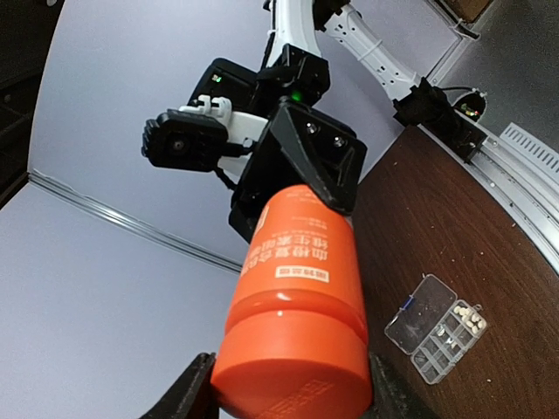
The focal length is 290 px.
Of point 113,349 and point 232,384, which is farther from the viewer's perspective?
point 113,349

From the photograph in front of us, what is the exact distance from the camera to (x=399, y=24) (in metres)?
0.589

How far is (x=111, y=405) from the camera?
490 mm

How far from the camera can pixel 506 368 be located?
280 millimetres

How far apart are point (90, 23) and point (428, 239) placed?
920mm

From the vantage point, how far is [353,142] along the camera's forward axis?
186 mm

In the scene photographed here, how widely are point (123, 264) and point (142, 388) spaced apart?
14.78 inches

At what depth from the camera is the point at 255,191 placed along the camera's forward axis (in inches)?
8.30

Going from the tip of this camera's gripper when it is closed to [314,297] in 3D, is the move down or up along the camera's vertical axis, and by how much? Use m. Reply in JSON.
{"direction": "up", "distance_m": 0.029}

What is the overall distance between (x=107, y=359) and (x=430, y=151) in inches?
35.23

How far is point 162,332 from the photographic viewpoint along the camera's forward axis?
709mm

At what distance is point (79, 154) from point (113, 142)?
0.143 metres

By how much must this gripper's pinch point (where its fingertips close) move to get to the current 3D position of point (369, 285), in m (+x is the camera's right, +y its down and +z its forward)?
(0.172, 0.090, 0.501)

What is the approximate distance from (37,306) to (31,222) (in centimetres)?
29.4

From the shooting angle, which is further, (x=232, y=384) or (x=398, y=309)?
(x=398, y=309)

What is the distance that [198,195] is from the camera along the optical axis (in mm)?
859

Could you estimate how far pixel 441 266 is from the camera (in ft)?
1.490

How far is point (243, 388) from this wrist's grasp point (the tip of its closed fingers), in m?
0.024

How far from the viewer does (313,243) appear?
0.360 ft

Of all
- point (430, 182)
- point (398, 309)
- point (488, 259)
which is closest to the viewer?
point (488, 259)

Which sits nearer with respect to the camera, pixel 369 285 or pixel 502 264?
pixel 502 264

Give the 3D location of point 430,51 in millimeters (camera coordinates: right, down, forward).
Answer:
(375, -439, 630)

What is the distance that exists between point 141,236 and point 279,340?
96.3cm

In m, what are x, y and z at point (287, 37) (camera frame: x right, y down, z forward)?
(0.000, -0.222, 0.317)

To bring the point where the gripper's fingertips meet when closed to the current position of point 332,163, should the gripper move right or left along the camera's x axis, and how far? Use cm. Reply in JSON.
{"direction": "right", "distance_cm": 2.8}

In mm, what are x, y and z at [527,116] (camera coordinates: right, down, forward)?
(419, -177, 374)

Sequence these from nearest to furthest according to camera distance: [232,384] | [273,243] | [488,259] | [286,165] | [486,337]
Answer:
[232,384], [273,243], [286,165], [486,337], [488,259]
